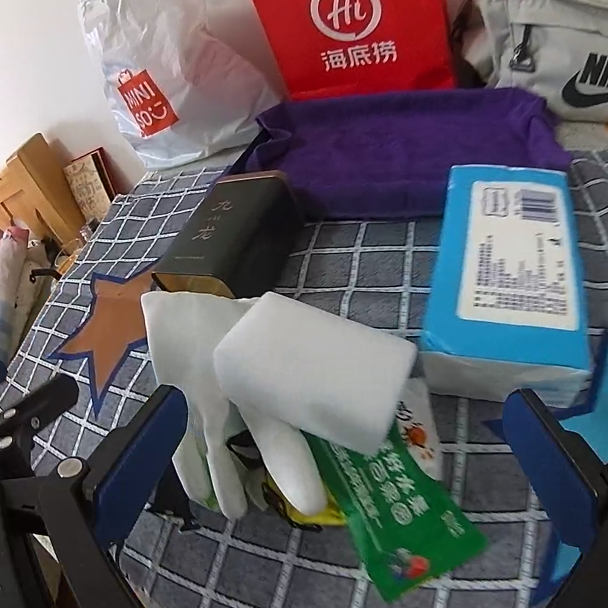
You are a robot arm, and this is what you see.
comparing the blue tissue pack and the white sponge block at (329,374), the one that's actually smaller is the white sponge block.
The side of the image the blue tissue pack must move toward to reach the white glove is the left.
With respect to the blue tissue pack, the white sponge block at (329,374) is positioned to the left in the frame.
In the frame, the white glove relative to the purple cloth tray at (359,156) is on the left.
